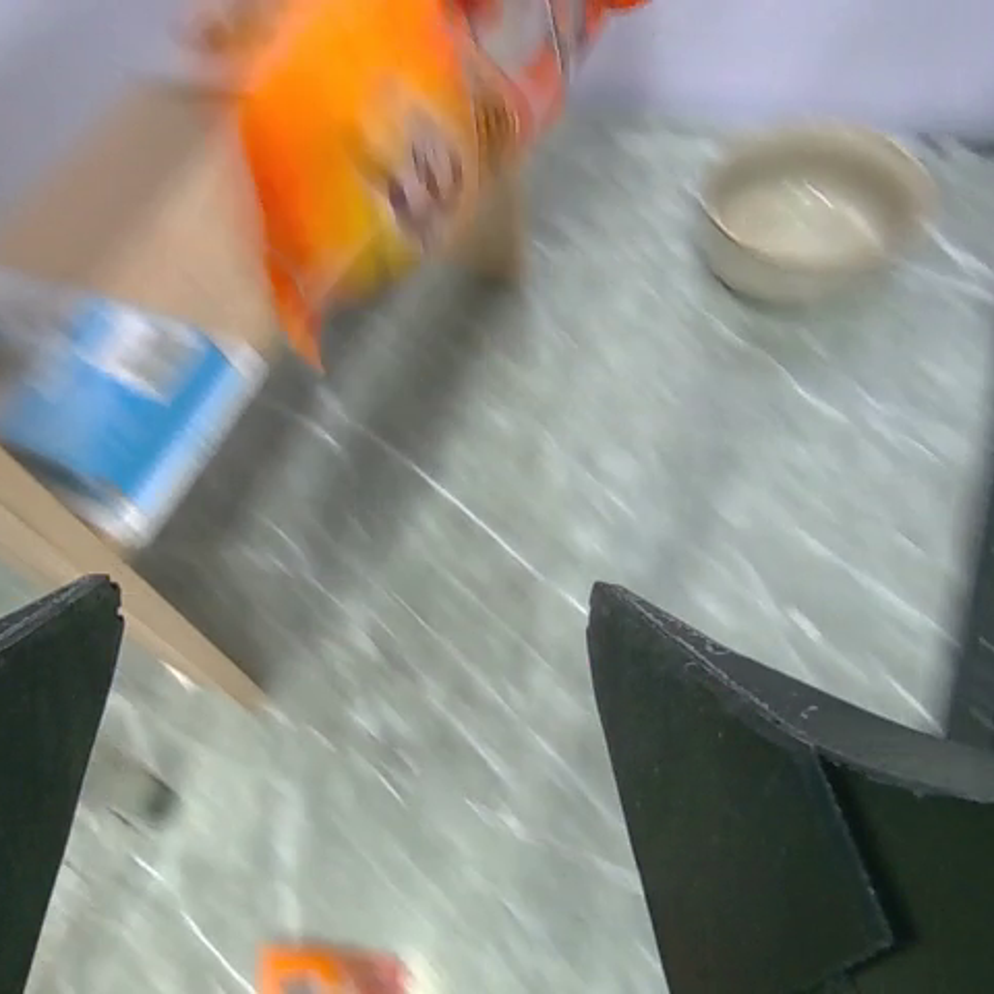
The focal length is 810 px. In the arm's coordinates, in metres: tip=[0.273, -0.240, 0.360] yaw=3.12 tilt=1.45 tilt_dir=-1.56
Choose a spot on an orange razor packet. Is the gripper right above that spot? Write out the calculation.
Orange razor packet: pixel (293, 961)
Spot straight below the gripper: (514, 873)
Offset right in the picture ≈ -0.115 m
Offset up in the picture ≈ -0.044 m
Picture right, in the arm's axes = (cos(yaw), sin(yaw)) = (cos(3.12), sin(3.12)) = (-1.000, 0.022)
Picture up, in the arm's axes = (-sin(yaw), cos(yaw)) = (-0.022, -1.000)
Move = offset right × picture right + offset up × picture up = -0.115 × (-1.000, 0.022) + (-0.044) × (-0.022, -1.000) = (0.116, 0.041) m
Target = tip + move = (0.273, -0.240) + (0.116, 0.041) = (0.389, -0.199) m
Length of the move = √(0.116² + 0.041²) = 0.123 m
Lined up (within 0.02 m)? 0.123 ≥ 0.02, so no
